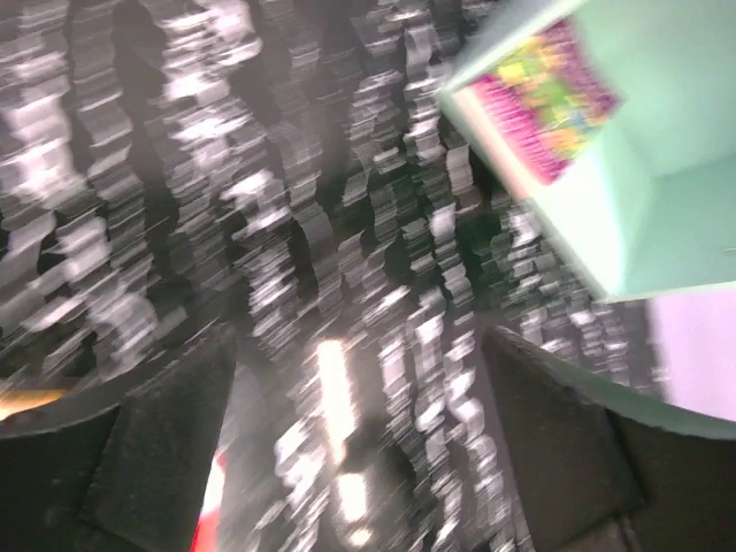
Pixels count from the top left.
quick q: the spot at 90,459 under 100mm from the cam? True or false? true
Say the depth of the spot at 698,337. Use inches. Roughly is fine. 24in from the camera.
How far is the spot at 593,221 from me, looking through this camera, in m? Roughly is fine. About 0.55m.
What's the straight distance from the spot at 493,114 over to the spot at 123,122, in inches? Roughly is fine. Best guess: 13in.
